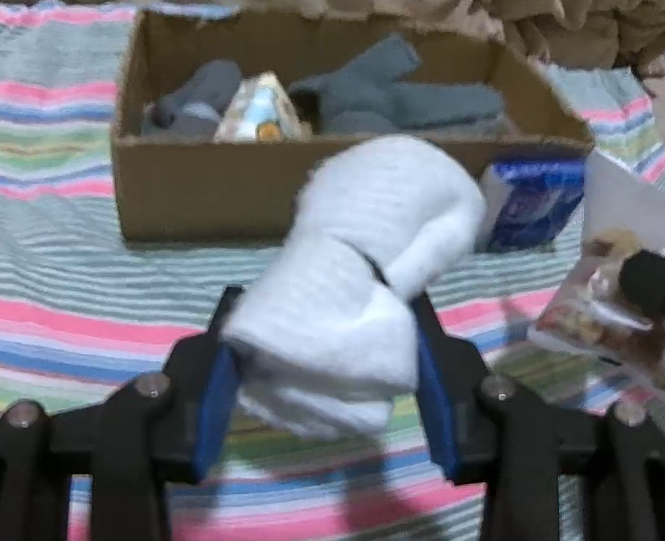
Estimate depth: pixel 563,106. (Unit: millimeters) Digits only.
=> 241
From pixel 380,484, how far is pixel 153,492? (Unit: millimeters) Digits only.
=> 116
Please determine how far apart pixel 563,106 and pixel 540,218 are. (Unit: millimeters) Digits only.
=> 81
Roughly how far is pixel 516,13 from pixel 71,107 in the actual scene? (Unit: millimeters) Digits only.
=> 442
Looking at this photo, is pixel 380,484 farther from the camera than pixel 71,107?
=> No
